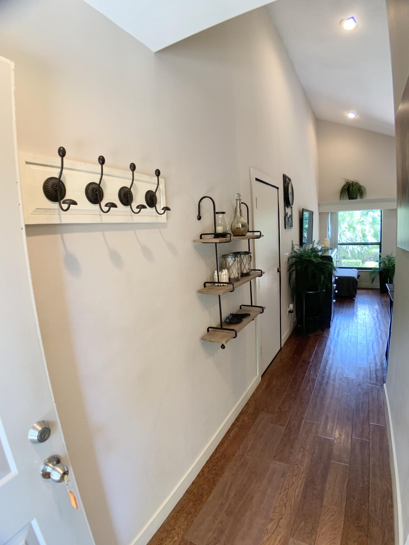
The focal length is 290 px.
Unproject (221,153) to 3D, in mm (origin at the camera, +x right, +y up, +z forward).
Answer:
(120, 823, 2031)

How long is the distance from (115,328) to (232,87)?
6.54 feet

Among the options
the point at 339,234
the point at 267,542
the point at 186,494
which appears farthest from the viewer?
the point at 339,234

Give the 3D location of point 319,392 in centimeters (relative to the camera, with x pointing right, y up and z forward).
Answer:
(103, -108, 263)

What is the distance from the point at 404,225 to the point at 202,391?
5.03 ft

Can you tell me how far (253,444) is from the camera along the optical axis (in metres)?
2.04

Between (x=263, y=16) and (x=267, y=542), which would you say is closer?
(x=267, y=542)

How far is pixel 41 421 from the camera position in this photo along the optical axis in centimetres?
78

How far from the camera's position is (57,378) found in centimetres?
101

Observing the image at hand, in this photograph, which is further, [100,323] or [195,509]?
[195,509]

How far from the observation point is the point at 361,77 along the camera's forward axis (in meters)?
3.93

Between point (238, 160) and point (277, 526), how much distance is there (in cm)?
230

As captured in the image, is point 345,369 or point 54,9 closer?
point 54,9

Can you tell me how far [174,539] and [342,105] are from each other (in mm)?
6327

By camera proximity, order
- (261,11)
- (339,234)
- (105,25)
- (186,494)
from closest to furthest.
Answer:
1. (105,25)
2. (186,494)
3. (261,11)
4. (339,234)

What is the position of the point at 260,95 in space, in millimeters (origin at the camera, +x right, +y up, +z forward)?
(530, 1686, 2791)

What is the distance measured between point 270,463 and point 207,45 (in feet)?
8.86

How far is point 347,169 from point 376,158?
582 mm

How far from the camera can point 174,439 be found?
1.58 meters

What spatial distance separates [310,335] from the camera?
400 cm

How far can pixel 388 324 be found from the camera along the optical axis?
14.0ft

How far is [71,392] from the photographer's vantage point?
1053 millimetres

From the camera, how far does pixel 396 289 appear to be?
229 centimetres
